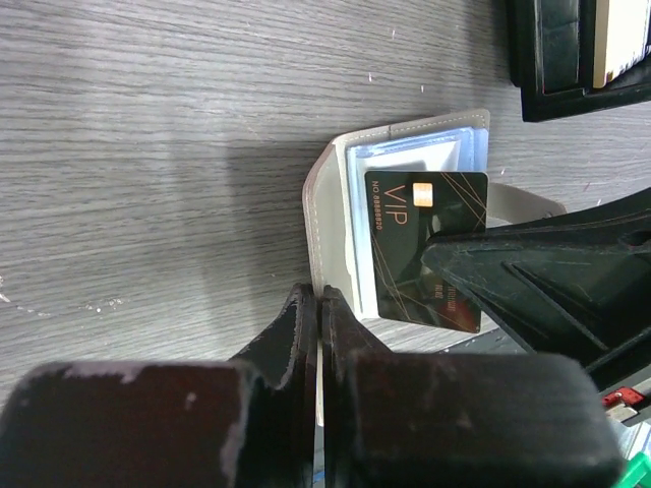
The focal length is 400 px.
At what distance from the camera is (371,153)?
0.19 metres

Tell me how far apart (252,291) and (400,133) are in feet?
0.35

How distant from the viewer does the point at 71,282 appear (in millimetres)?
142

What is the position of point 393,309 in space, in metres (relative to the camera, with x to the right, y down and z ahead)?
(0.035, 0.033, 0.208)

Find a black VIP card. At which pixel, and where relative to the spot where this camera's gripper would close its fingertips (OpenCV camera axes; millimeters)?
(422, 238), offset (47, -22, 34)

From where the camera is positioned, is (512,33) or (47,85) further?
(512,33)

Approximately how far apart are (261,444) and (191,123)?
0.434 feet

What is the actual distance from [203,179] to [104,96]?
0.04 m

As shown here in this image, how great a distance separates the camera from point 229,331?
0.18 metres

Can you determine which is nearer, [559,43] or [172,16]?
[172,16]

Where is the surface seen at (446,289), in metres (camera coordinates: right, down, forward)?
(0.056, 0.020, 0.189)

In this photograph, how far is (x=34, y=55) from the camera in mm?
117

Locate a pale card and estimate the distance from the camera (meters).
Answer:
(618, 37), 0.186 meters

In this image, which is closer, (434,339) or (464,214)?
(464,214)

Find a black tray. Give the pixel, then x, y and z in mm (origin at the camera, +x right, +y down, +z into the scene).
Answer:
(548,49), at (109, -96, 193)

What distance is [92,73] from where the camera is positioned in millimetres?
126

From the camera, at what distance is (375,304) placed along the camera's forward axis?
0.693 feet

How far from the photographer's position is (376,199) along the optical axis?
0.610ft

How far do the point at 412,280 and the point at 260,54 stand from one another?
0.394 feet

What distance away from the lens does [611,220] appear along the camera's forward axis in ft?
0.49
